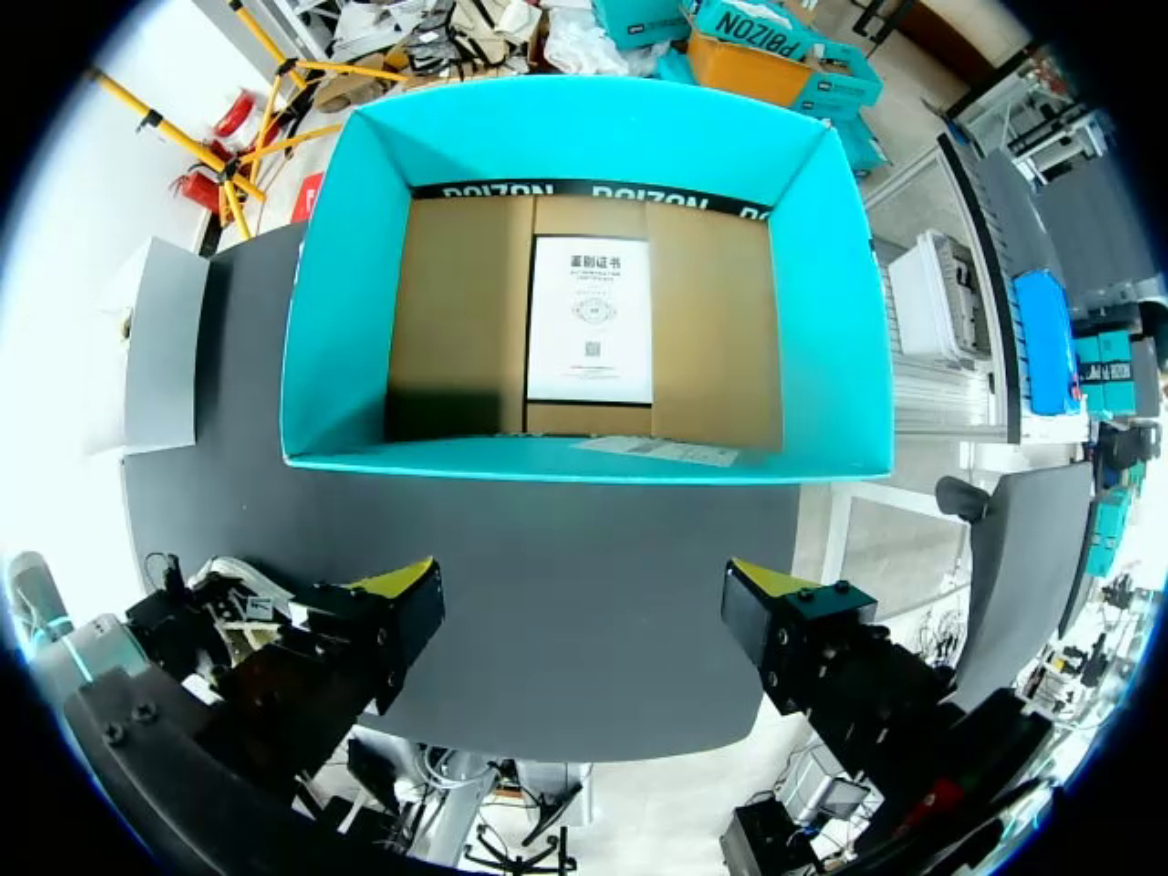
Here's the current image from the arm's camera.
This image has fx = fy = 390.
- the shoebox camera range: 10.1 in
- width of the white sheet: 4.4 in
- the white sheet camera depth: 13.7 in
